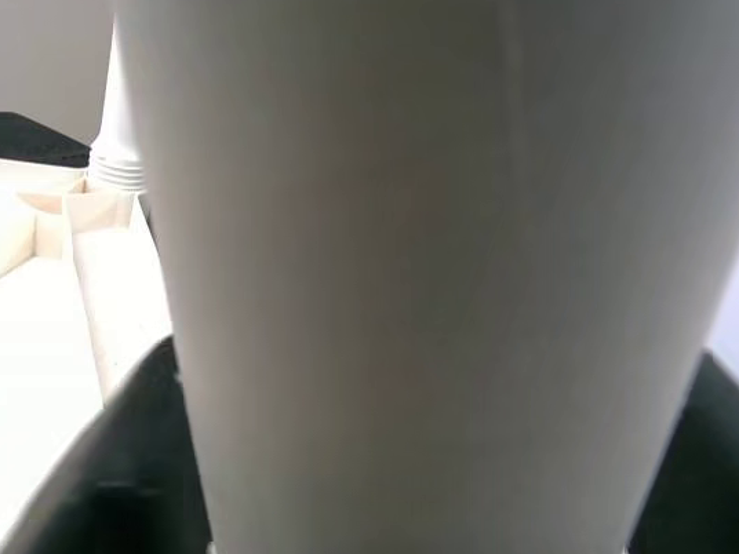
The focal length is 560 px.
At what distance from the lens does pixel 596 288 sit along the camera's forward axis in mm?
51

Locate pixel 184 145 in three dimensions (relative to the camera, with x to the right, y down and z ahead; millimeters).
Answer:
(-18, -13, 53)

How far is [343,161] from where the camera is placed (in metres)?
0.05

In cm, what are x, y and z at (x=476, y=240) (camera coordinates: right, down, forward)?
(0.9, -0.3, 4.9)

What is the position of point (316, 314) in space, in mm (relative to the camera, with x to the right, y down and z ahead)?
(-5, 4, 54)

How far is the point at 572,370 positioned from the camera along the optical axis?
0.06 m

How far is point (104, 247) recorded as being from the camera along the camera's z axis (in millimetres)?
366

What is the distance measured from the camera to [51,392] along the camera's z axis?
0.26 m

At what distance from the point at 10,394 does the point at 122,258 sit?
5.09 inches

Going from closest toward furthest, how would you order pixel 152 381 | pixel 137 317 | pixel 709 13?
1. pixel 709 13
2. pixel 152 381
3. pixel 137 317

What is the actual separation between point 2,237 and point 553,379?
371 millimetres

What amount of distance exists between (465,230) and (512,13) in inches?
0.69

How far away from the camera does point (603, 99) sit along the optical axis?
4.5 centimetres

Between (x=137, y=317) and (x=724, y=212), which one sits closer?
(x=724, y=212)

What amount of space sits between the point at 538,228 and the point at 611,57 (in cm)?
1.4

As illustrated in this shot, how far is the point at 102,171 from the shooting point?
371 millimetres

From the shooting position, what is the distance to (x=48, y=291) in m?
0.32

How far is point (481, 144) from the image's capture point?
0.151ft

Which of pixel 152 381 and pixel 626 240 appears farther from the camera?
pixel 152 381

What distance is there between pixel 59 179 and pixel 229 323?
1.245 ft

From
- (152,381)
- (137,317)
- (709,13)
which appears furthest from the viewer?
(137,317)

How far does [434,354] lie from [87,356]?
27.7cm

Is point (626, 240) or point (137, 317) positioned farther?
point (137, 317)
